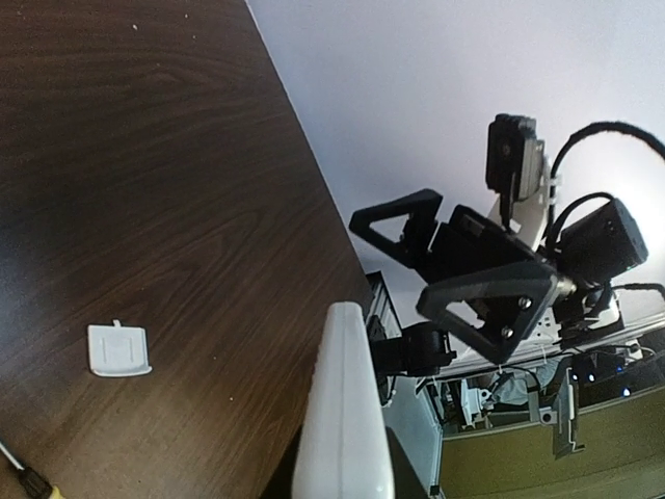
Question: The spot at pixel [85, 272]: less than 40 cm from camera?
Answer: Yes

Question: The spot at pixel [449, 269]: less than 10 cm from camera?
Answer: No

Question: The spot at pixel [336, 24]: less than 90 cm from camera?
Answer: Yes

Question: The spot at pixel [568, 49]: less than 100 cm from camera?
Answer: Yes

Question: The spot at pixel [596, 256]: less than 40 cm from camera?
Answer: Yes

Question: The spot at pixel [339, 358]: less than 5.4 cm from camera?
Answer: No

